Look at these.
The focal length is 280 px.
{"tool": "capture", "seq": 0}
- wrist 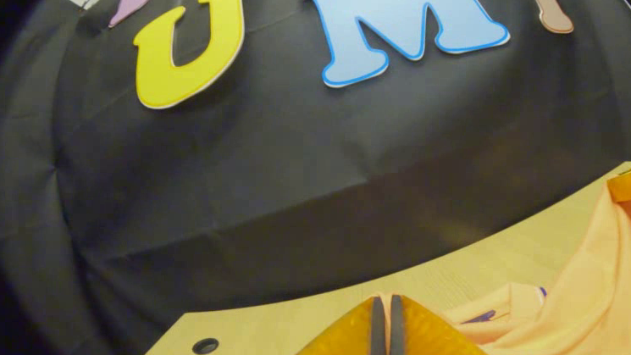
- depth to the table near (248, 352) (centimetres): 31.5
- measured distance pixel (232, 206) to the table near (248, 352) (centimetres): 29.0
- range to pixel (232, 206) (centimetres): 49.1
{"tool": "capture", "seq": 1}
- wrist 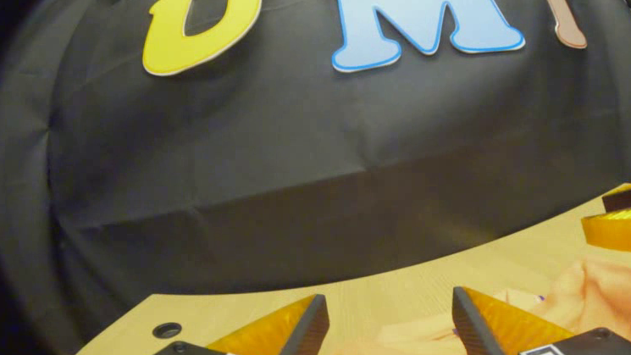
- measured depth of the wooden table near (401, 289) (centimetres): 33.0
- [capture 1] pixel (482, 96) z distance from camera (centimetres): 38.2
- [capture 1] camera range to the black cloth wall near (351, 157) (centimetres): 42.6
